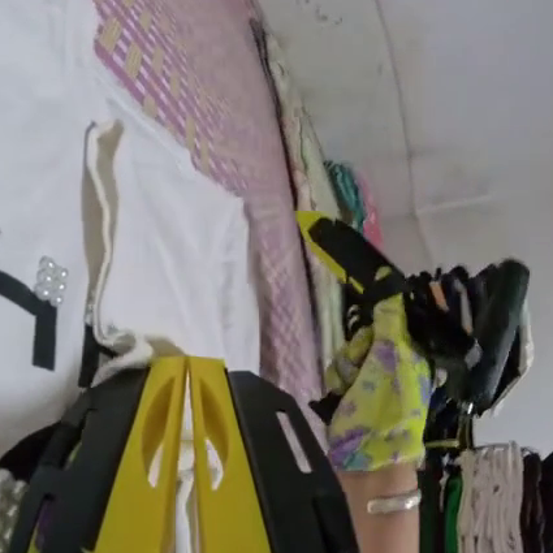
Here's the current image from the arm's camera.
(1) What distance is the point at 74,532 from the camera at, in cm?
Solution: roughly 5.1 centimetres
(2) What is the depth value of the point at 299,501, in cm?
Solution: roughly 6.9 centimetres
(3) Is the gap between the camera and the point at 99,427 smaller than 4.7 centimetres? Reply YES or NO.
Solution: NO
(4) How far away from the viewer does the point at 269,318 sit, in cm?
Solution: roughly 52.5 centimetres
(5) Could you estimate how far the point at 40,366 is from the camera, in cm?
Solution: roughly 14.2 centimetres
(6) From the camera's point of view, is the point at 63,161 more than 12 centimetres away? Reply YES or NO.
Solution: YES
